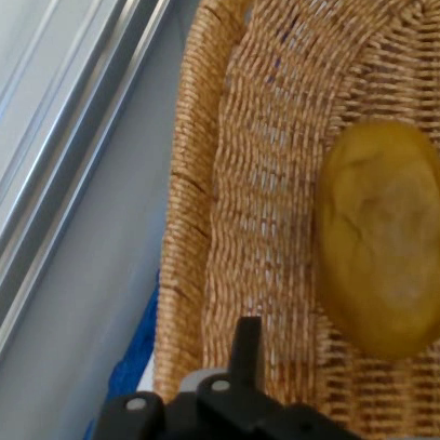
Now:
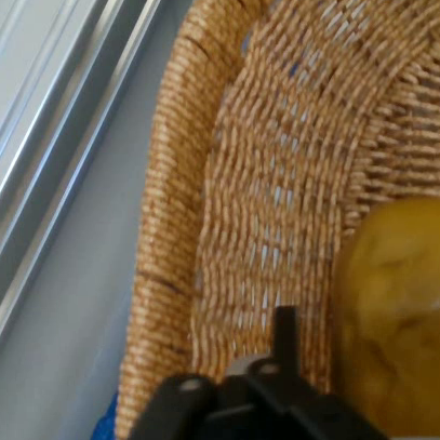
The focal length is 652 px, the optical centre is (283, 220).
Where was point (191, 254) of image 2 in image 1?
[210, 166]
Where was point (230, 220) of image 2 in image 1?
[238, 147]
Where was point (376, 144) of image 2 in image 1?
[349, 95]
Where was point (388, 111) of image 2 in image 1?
[358, 70]
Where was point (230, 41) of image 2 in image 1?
[237, 11]
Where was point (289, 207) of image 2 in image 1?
[282, 142]
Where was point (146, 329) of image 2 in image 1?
[179, 212]
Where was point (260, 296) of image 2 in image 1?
[260, 208]
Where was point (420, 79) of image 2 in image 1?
[382, 45]
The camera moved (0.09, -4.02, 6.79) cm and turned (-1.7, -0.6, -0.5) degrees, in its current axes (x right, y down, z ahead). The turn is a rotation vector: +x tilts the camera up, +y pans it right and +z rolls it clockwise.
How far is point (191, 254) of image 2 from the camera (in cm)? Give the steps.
Match in image 1: (210, 166)
Lens distortion: small
With the camera's turn undone = (210, 166) rotated by (1.7, 0.6, 0.5) degrees = (217, 146)
Disparity in y = 146 − 254 = -108 px
Pixels from centre = 146 − 220 = -74 px
Depth = (focal length × move down − pixels from centre × move ahead) ÷ disparity = (652 × (-4.02) − (-74) × 6.79) ÷ (-108) = (-2621.04 − (-502.46)) ÷ (-108) = -2118.58 ÷ (-108) = 19.6 cm
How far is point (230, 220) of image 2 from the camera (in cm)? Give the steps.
Match in image 1: (238, 147)
Lens distortion: small
With the camera's turn undone = (238, 147) rotated by (1.7, 0.6, 0.5) degrees = (245, 127)
Disparity in y = 127 − 220 = -93 px
Pixels from centre = 127 − 220 = -93 px
Depth = (focal length × move down − pixels from centre × move ahead) ÷ disparity = (652 × (-4.02) − (-93) × 6.79) ÷ (-93) = (-2621.04 − (-631.47)) ÷ (-93) = -1989.57 ÷ (-93) = 21.4 cm
